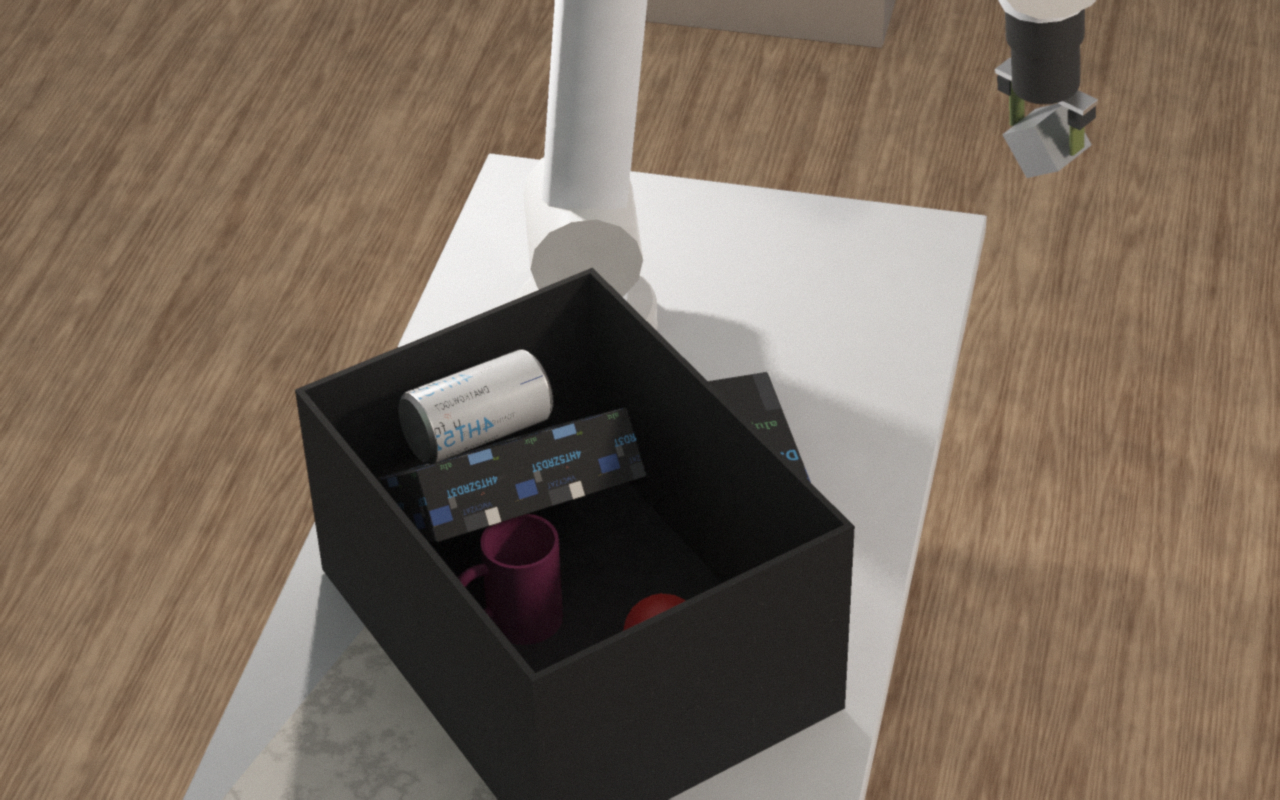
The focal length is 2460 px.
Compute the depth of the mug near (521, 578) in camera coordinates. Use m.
The mug near (521, 578) sits 2.12 meters from the camera.
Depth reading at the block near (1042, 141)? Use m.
The block near (1042, 141) has a depth from the camera of 2.37 meters.
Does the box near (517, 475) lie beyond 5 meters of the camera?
No.
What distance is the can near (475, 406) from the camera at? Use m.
The camera sees the can near (475, 406) at a depth of 2.11 meters.
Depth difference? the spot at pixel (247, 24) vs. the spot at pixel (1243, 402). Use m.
From the viewpoint, the spot at pixel (247, 24) is farther than the spot at pixel (1243, 402) by approximately 0.76 meters.
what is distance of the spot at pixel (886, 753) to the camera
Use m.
The spot at pixel (886, 753) has a depth from the camera of 2.94 meters.
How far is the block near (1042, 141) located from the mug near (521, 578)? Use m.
A straight line from the block near (1042, 141) to the mug near (521, 578) would be 0.68 meters long.
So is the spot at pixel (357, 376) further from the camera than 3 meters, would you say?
No.
